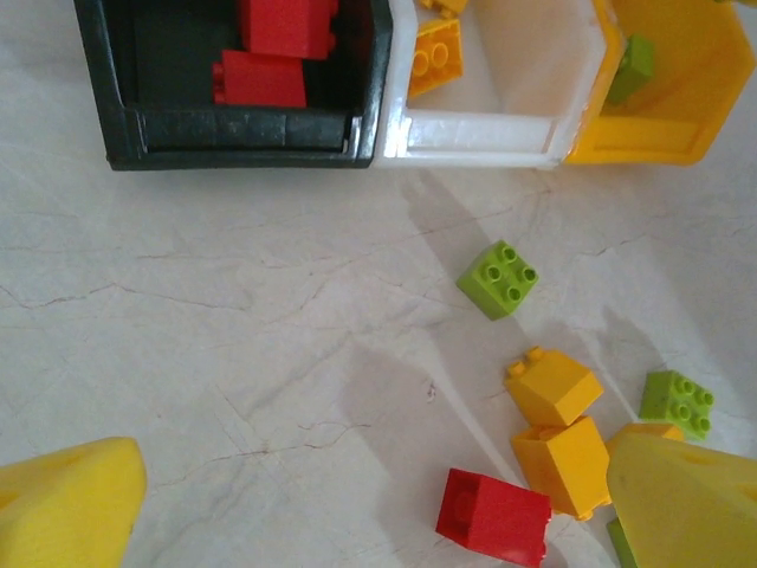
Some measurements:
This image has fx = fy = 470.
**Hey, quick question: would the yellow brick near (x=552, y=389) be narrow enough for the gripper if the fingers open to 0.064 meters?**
Yes.

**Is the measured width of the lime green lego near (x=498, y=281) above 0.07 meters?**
No.

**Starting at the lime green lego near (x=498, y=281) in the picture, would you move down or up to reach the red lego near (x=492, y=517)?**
Down.

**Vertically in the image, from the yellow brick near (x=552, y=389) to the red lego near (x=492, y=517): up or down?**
Down.

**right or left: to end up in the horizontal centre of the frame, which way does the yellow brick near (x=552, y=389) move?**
Left.

